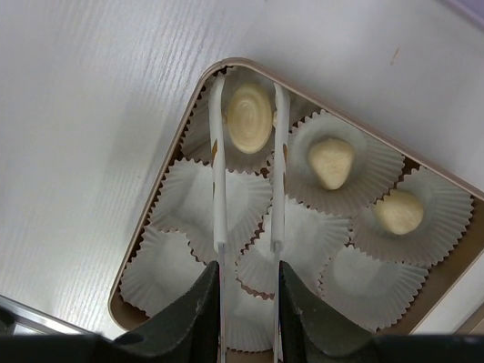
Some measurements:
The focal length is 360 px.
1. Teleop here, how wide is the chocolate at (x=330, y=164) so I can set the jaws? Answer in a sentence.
I'd say 0.028 m.
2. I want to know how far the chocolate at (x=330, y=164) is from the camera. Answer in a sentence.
That's 0.226 m.
